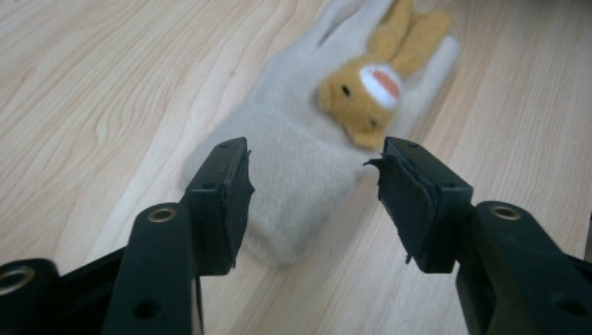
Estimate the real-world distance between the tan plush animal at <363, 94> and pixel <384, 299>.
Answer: 10.3 cm
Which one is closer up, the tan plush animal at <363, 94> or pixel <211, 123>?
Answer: The tan plush animal at <363, 94>
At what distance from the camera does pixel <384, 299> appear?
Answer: 15.4 cm
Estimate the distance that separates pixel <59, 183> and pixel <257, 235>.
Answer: 12.2 cm
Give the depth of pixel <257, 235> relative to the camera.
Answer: 15.2 cm
